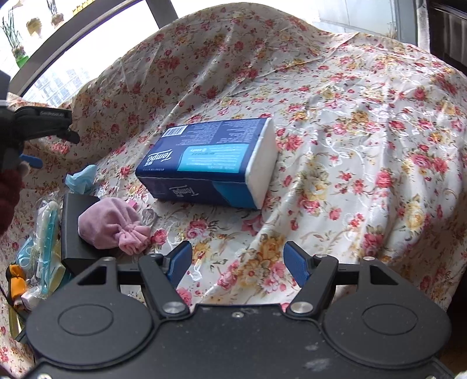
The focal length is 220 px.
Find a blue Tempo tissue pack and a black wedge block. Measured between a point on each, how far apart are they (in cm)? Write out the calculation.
Blue Tempo tissue pack: at (210, 163), depth ≈ 21.1 cm
Black wedge block: at (74, 230), depth ≈ 23.7 cm
Gap in the image plane ≈ 21.9 cm
Depth gap = 23.7 - 21.1 = 2.6 cm
Straight-line distance = √(gap in the image plane² + depth gap²) = √(21.9² + 2.6²) = 22.1 cm
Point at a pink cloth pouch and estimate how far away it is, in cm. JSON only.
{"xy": [112, 226], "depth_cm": 22.6}
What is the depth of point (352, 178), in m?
0.216
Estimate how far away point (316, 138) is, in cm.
26.1
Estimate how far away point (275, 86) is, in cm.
40.4
